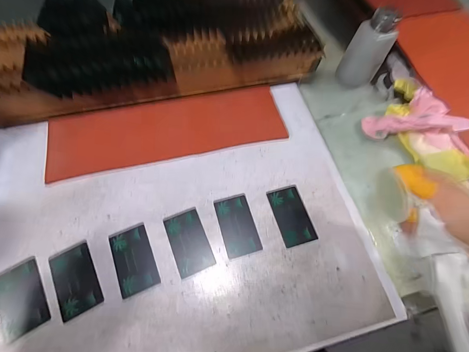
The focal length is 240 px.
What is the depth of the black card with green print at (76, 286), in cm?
30.9
